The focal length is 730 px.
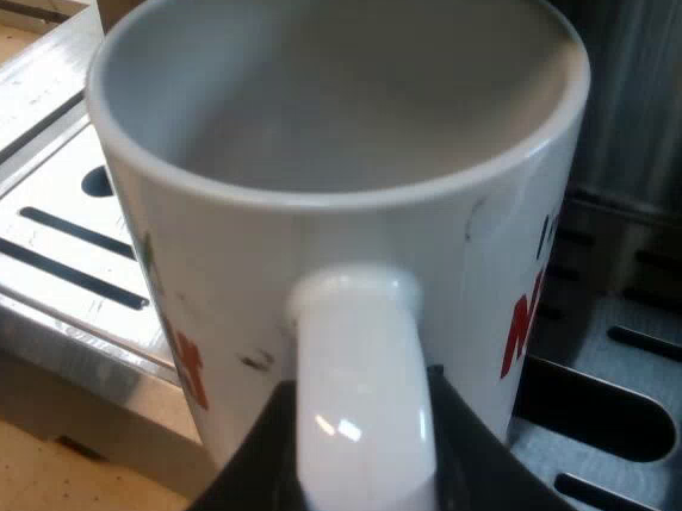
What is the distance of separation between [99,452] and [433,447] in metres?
0.18

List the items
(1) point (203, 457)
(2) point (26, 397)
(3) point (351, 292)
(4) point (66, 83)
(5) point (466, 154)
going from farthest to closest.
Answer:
1. (4) point (66, 83)
2. (2) point (26, 397)
3. (1) point (203, 457)
4. (5) point (466, 154)
5. (3) point (351, 292)

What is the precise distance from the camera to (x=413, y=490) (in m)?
0.08

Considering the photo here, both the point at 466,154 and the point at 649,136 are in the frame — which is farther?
the point at 649,136

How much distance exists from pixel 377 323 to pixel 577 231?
15.7cm

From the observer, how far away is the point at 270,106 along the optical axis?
16.6 cm

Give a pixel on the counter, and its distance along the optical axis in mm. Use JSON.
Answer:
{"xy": [4, 479], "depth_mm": 247}

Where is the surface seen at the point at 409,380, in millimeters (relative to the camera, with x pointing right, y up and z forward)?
(8, -15, 88)

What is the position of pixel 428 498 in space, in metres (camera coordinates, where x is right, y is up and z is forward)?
(0.009, -0.026, 0.079)

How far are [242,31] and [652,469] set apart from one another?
0.457 ft

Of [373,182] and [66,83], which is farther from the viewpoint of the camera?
[66,83]

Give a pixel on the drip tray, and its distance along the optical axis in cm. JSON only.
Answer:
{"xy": [53, 253], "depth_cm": 24.3}

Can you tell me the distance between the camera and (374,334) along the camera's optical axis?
0.09 metres

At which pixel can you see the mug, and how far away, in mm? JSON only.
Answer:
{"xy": [339, 122], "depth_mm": 171}

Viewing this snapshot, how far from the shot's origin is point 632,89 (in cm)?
20.3

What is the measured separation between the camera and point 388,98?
0.547 ft

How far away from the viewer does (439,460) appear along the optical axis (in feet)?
0.27

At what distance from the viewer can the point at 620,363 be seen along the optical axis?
198 mm

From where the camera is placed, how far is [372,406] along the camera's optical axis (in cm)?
8.5

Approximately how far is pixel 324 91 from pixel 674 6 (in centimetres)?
8.9
